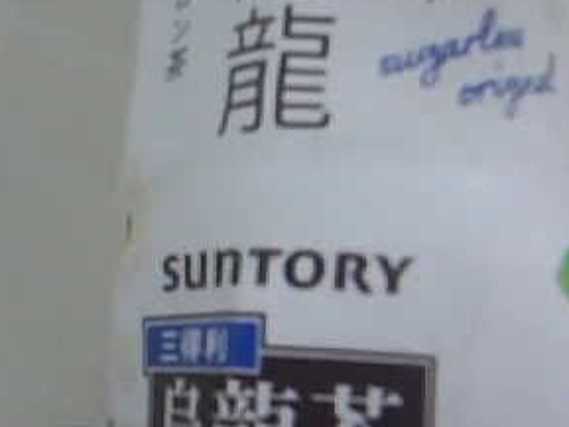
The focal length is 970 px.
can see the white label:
Y
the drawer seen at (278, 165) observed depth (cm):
drawer not visible
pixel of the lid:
no lid visible
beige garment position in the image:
not visible
